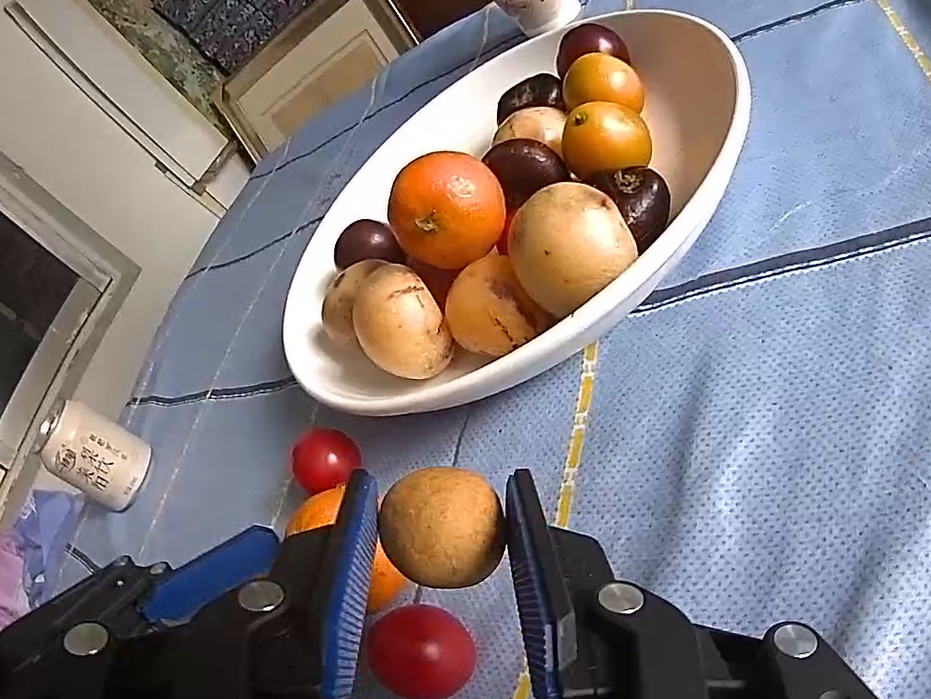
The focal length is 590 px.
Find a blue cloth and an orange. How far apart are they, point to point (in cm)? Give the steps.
Blue cloth: pixel (896, 413), depth ≈ 12.2 cm
Orange: pixel (446, 207), depth ≈ 20.8 cm
Gap in the image plane ≈ 13.8 cm
Depth gap = 20.8 - 12.2 = 8.6 cm
Straight-line distance = √(gap in the image plane² + depth gap²) = √(13.8² + 8.6²) = 16.3 cm
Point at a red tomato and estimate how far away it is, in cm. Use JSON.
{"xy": [420, 649], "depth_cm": 15.0}
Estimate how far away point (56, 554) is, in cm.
63.7
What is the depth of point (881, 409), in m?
0.126
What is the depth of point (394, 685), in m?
0.151
